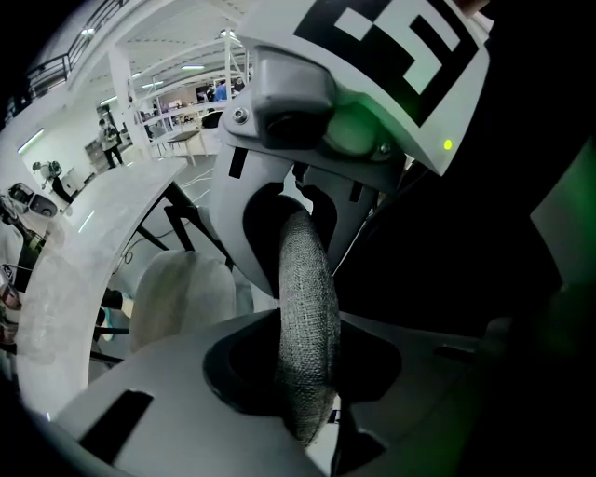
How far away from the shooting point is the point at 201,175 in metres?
1.48

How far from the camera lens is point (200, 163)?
65.16 inches

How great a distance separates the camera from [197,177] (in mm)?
1456
